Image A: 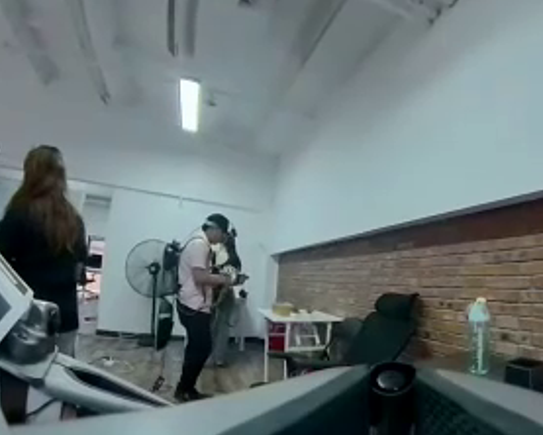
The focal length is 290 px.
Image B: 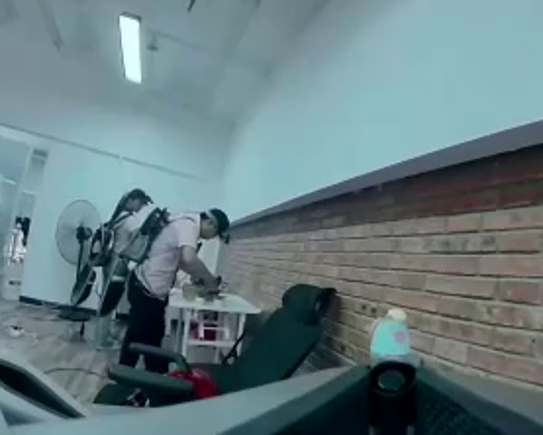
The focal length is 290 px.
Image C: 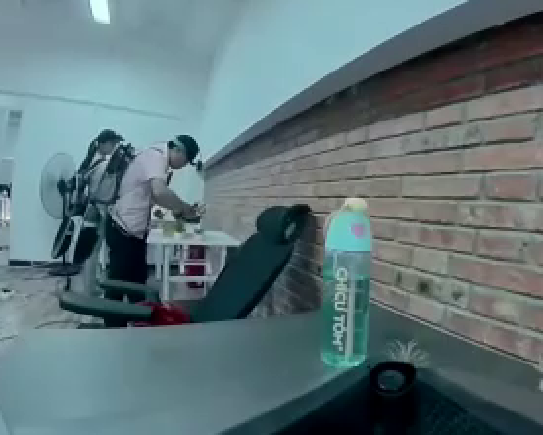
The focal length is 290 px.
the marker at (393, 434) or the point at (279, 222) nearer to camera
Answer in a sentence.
That would be the marker at (393, 434).
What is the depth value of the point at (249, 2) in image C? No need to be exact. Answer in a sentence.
The camera is 9 ft from the point at (249, 2) in image C.
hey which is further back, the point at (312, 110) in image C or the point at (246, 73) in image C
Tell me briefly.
The point at (246, 73) in image C, by depth.
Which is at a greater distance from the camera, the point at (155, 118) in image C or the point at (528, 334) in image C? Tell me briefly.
The point at (155, 118) in image C.
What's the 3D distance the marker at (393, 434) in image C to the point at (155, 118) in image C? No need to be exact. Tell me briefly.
~16 ft
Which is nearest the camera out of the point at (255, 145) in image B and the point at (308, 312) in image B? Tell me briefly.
The point at (308, 312) in image B, it seems.
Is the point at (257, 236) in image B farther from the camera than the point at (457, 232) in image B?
yes
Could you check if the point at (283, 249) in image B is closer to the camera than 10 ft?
yes
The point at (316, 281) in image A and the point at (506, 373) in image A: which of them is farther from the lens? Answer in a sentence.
The point at (316, 281) in image A lies farther out.
